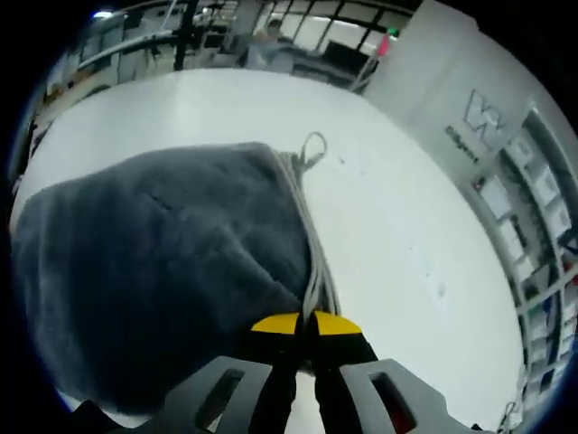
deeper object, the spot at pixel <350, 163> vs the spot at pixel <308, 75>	The spot at pixel <308, 75>
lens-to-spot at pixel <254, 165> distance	140 mm
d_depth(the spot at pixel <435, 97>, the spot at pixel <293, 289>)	1326 mm
